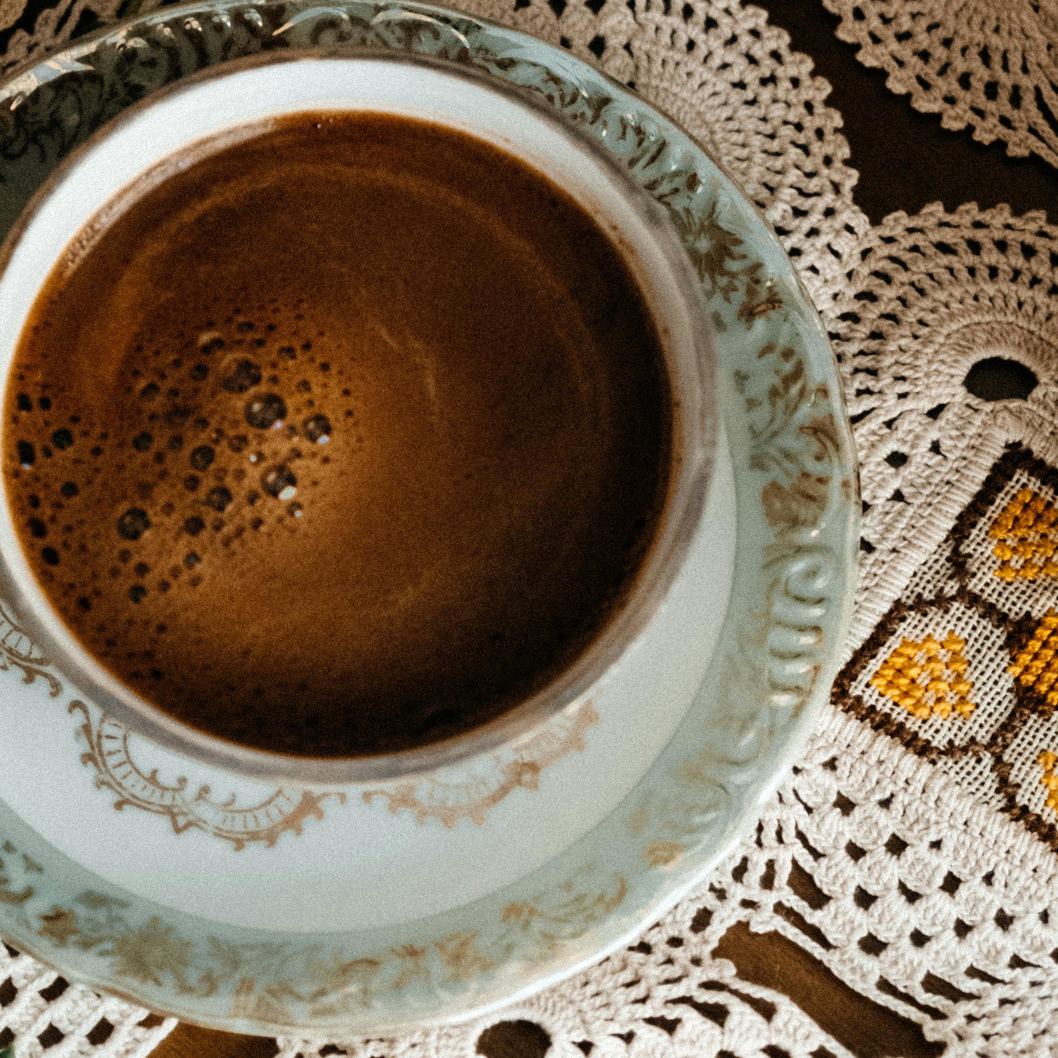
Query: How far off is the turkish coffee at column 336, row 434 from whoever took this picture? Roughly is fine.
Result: 0.38 m from the camera.
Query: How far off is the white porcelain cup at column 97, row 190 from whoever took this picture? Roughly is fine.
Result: 0.38 m from the camera.
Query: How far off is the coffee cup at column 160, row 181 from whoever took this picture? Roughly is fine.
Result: 0.38 m from the camera.
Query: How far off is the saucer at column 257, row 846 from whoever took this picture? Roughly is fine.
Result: 0.38 m from the camera.
